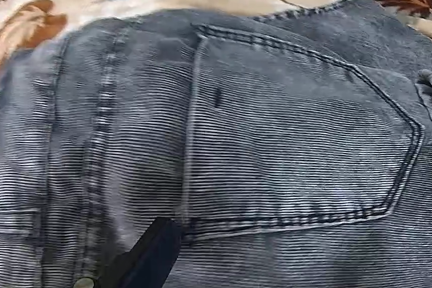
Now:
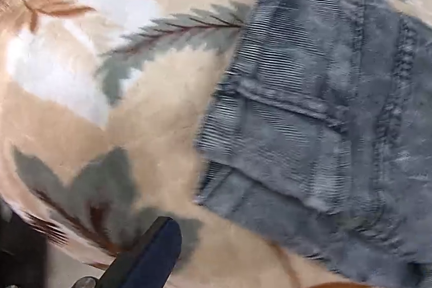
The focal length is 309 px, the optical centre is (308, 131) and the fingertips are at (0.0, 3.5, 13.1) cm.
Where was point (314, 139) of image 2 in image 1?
[8, 260]
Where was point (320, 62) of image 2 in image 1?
[17, 161]
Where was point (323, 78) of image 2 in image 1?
[18, 178]
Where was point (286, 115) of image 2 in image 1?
out of view
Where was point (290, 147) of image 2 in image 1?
out of view
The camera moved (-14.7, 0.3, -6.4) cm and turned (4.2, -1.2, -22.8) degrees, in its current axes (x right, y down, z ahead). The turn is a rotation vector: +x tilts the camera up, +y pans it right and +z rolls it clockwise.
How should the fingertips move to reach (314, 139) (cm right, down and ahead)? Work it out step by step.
In image 1: (8, 260)
Lens distortion: too large to triangulate
Depth by eye: about 15.0 cm
Right of the camera = (x - centre x) * depth / focal length = (314 - 308) * 15.0 / 309 = 0.3 cm
Down from the camera = (y - centre y) * depth / focal length = (139 - 131) * 15.0 / 309 = 0.4 cm
Offset = (right, down, depth) - fingertips = (0.3, 0.4, 15.0) - (0.0, 3.5, 13.1) = (0.3, -3.1, 1.9) cm
Between the fingers? no
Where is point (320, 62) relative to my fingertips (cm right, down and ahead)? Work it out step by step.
In image 1: (17, 161)
Lens distortion: too large to triangulate
Depth by eye: about 16.9 cm
Right of the camera = (x - centre x) * depth / focal length = (320 - 308) * 16.9 / 309 = 0.7 cm
Down from the camera = (y - centre y) * depth / focal length = (62 - 131) * 16.9 / 309 = -3.8 cm
Offset = (right, down, depth) - fingertips = (0.7, -3.8, 16.9) - (0.0, 3.5, 13.1) = (0.7, -7.3, 3.8) cm
Between the fingers? no
